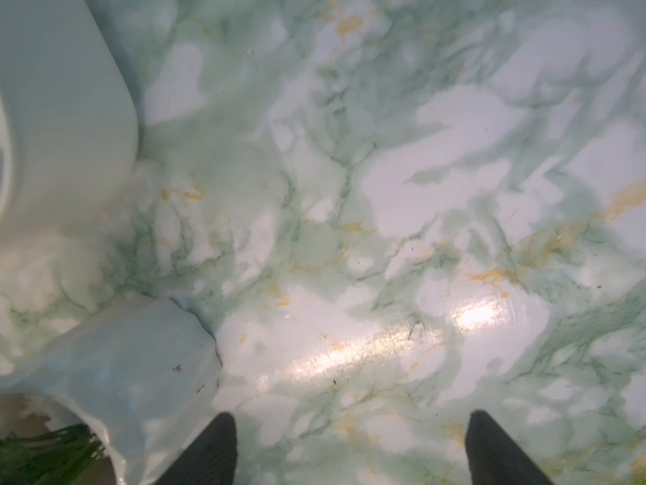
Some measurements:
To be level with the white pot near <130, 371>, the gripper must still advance 2.1 in.
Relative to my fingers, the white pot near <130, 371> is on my left.
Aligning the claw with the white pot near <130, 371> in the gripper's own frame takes 4.2 in left and 1.4 in down.
